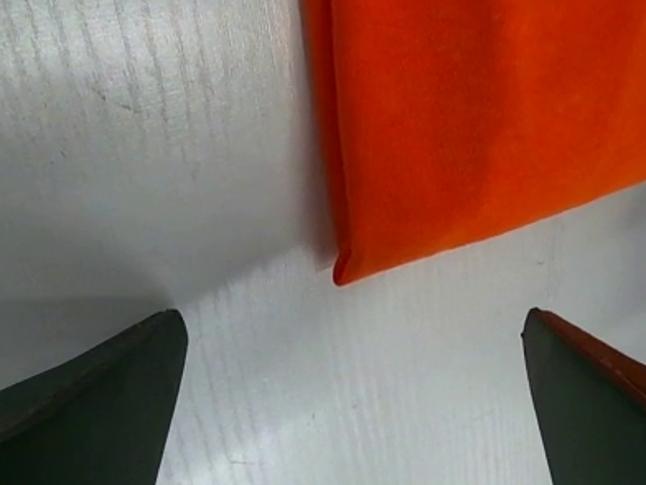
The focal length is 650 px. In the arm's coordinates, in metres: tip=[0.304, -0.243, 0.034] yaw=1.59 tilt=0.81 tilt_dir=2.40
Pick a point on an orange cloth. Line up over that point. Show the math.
Orange cloth: pixel (528, 14)
Spot straight below the gripper: (274, 295)
Error right in the image ~ 0.056 m
Error up in the image ~ 0.069 m
Image right, in the arm's axes = (cos(yaw), sin(yaw)) = (cos(1.59), sin(1.59)) = (-0.019, 1.000)
Image up, in the arm's axes = (-sin(yaw), cos(yaw)) = (-1.000, -0.019)
Move = error right * image right + error up * image up = 0.056 * (-0.019, 1.000) + 0.069 * (-1.000, -0.019) = (-0.070, 0.055) m
New position = tip + move = (0.304, -0.243) + (-0.070, 0.055) = (0.234, -0.188) m
Length of the move = sqrt((-0.070)**2 + 0.055**2) = 0.089 m
Already lined up (within 0.02 m)? 0.089 >= 0.02, so no
